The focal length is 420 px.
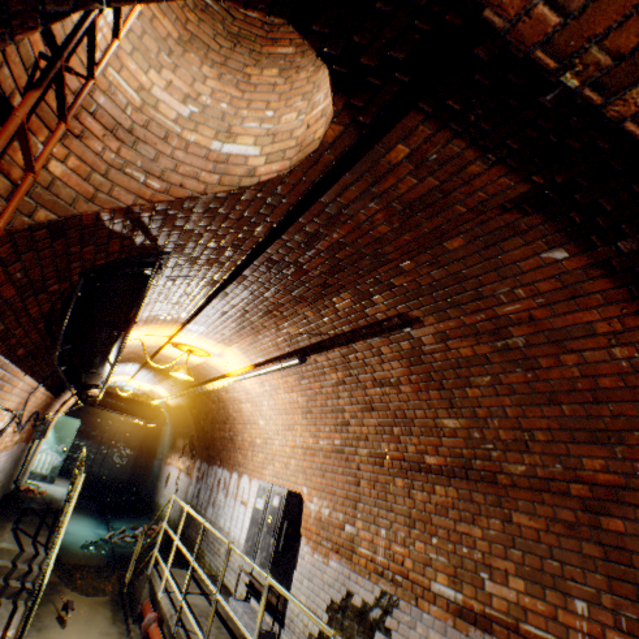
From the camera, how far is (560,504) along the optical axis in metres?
3.34

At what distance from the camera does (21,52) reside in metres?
1.74

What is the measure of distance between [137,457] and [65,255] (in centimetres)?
2131

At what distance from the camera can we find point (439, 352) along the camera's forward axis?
3893 mm

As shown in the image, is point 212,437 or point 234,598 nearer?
point 234,598

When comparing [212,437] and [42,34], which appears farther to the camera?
[212,437]

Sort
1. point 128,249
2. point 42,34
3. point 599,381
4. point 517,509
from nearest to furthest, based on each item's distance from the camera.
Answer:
point 42,34
point 599,381
point 128,249
point 517,509

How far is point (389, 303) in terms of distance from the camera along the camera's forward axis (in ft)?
12.8

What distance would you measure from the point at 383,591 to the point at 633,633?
245 cm

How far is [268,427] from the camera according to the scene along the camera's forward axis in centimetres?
814

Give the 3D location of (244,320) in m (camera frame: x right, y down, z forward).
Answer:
(-0.99, -0.01, 5.34)

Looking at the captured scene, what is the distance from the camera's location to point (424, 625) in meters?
4.20

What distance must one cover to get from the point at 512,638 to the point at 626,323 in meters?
2.57

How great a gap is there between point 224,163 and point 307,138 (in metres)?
0.64

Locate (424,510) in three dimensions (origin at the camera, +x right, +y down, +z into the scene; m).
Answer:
(1.05, 1.93, 4.53)

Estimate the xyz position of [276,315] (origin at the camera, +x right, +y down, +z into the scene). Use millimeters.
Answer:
(-524, -69, 4891)

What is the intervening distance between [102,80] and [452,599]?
16.2 ft

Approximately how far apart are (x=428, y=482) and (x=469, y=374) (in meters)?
1.41

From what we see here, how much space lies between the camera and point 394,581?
184 inches

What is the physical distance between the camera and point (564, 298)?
279cm

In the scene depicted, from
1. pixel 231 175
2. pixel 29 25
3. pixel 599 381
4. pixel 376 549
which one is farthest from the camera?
pixel 376 549

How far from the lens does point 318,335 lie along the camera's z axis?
5.11 meters

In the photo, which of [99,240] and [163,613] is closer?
[99,240]
